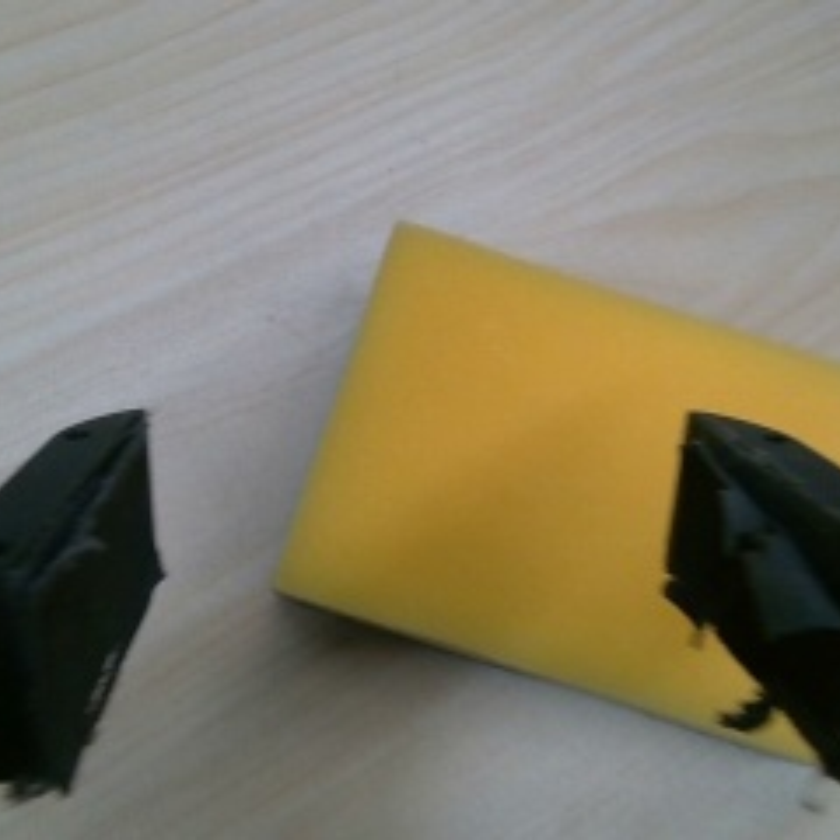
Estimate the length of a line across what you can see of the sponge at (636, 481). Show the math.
Physical size: about 6.9 cm
Edge pixels: (571, 684), (690, 318)
Apparent size = sqrt((690 - 571)^2 + (684 - 318)^2) = 385 px
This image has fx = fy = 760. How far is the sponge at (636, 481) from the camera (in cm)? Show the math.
Distance = focal length * physical size / apparent size = 760 * 6.9 / 385 = 13.6 cm
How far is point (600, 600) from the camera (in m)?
0.126
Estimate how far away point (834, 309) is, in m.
0.178
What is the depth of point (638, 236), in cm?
18.1
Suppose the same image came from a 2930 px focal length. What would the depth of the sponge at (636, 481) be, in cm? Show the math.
Distance = focal length * physical size / apparent size = 2930 * 6.9 / 385 = 52.5 cm
